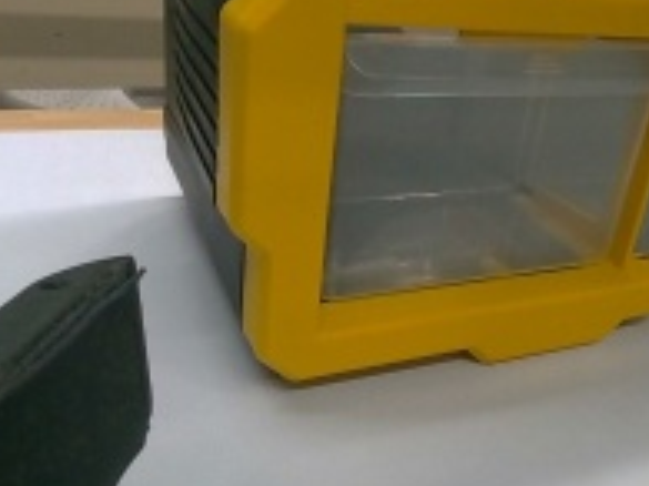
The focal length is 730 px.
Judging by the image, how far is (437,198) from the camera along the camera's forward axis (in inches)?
8.60

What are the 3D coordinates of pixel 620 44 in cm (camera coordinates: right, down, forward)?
(8.7, -5.8, 20.3)

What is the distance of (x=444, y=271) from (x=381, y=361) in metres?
0.037

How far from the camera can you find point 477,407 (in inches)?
8.57

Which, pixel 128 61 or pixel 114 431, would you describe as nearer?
pixel 114 431

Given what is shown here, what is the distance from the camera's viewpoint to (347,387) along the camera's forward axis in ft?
0.729

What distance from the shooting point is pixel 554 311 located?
0.237 meters

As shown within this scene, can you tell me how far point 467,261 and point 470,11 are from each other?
0.085 metres

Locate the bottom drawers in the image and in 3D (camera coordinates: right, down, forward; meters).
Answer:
[480, 174], at (0.049, -0.021, 0.220)

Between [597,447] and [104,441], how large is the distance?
164 millimetres

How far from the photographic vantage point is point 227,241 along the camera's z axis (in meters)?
0.232

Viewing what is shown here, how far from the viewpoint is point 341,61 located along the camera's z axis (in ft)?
0.560

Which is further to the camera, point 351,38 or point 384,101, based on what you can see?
point 384,101

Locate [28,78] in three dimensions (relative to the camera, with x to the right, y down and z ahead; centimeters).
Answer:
(-52.2, -29.4, 134.6)

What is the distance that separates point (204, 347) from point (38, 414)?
0.535 feet

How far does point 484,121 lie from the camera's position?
21.0cm

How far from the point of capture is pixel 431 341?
223 mm

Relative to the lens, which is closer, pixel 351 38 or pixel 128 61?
pixel 351 38
